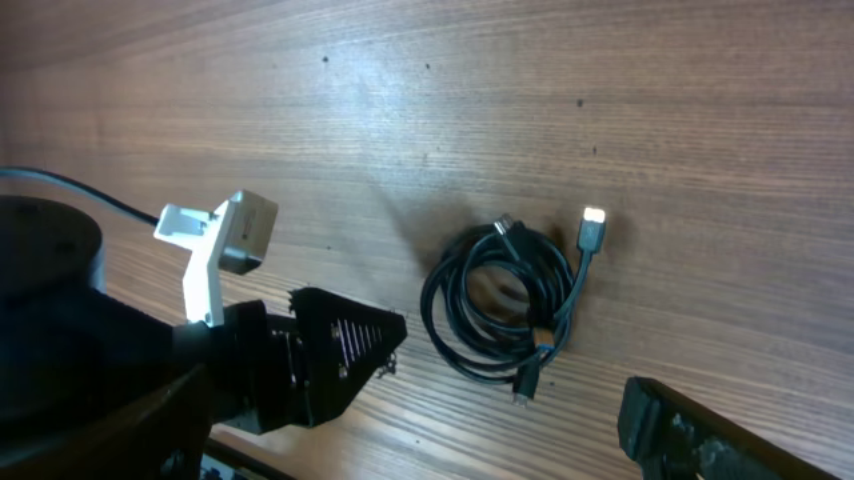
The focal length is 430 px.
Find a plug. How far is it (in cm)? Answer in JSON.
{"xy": [591, 231], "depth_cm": 27.8}
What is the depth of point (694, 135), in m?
0.270
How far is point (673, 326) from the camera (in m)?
0.290
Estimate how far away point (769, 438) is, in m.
0.274
